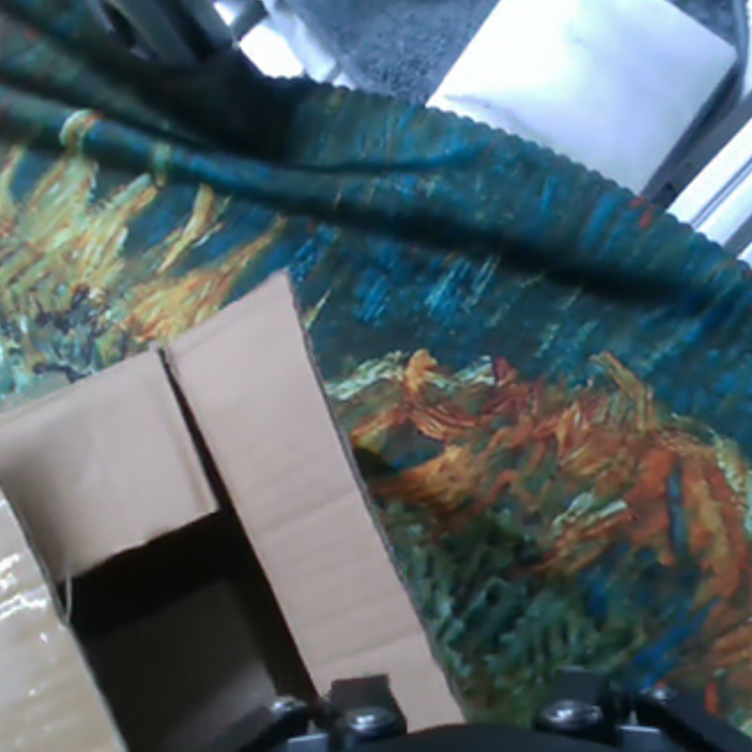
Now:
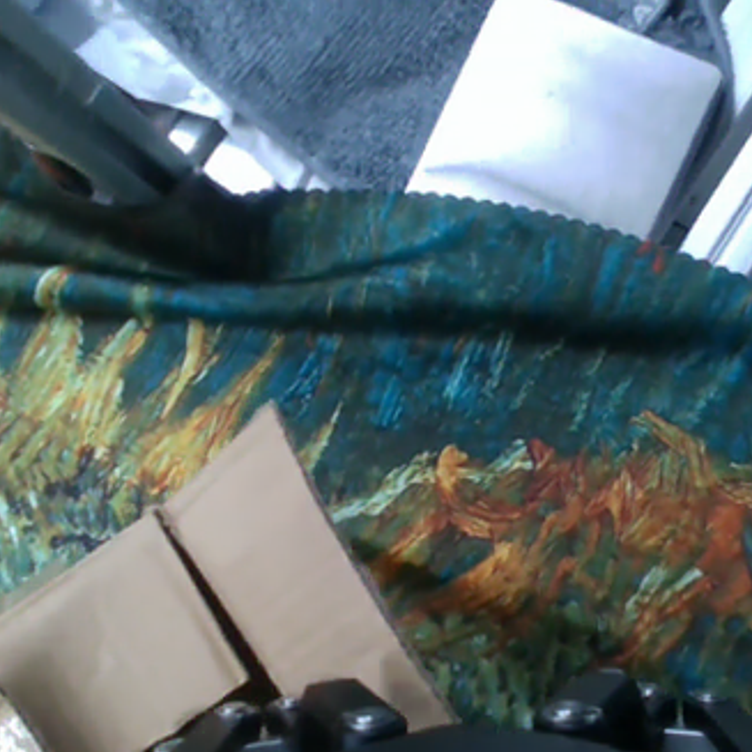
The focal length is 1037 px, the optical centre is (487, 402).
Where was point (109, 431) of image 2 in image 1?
[106, 275]
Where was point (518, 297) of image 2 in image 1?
[512, 225]
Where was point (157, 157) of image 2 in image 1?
[202, 23]
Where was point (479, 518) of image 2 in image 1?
[436, 420]
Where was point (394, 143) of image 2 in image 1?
[423, 57]
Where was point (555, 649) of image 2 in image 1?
[482, 549]
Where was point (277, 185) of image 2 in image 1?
[306, 74]
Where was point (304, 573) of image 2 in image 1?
[287, 425]
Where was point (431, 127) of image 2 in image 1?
[461, 49]
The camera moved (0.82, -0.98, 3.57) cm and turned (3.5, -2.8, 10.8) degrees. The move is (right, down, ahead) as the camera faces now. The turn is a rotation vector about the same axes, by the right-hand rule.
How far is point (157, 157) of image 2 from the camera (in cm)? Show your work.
In image 1: (202, 23)
Lens distortion: small
With the camera's turn undone = (202, 23) rotated by (-3.5, 2.8, -10.8) degrees = (203, 151)
Shift in x = 203 − 157 = 46 px
Pixels from centre = 203 − 487 = -284 px
Depth = (focal length × move right − pixels from centre × move ahead) / shift = (1037 × 0.82 − (-284) × 3.57) / 46 = (850.34 − (-1013.88)) / 46 = 1864.22 / 46 = 40.5 cm
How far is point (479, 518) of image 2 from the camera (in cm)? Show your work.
In image 1: (436, 420)
Lens distortion: small
With the camera's turn undone = (436, 420) rotated by (-3.5, 2.8, -10.8) degrees = (497, 488)
Shift in y = 488 − 518 = -30 px
Pixels from centre = 488 − 402 = 86 px
Depth = (focal length × move down − pixels from centre × move ahead) / shift = (1037 × (-0.98) − 86 × 3.57) / (-30) = (-1016.26 − 307.02) / (-30) = -1323.28 / (-30) = 44.1 cm
